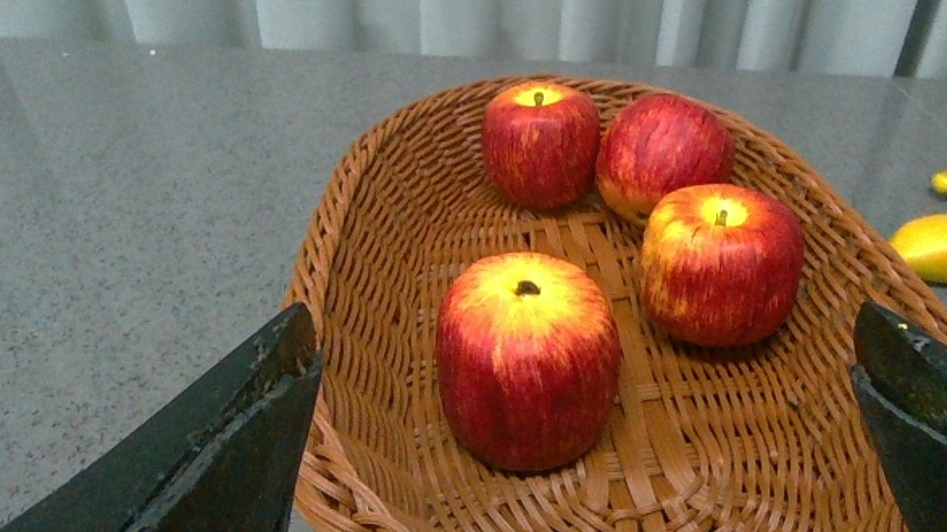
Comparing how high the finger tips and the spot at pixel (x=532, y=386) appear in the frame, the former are higher.
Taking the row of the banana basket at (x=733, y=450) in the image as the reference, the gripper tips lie above it.
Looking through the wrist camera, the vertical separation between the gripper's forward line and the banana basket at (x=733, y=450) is 143 millimetres down.
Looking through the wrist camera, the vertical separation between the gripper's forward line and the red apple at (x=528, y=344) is 83 millimetres down.
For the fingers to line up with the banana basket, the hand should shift 74 millimetres to the right.
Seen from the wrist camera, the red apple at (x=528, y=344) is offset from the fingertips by 5 millimetres to the left.
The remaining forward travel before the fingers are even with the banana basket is 82 millimetres.
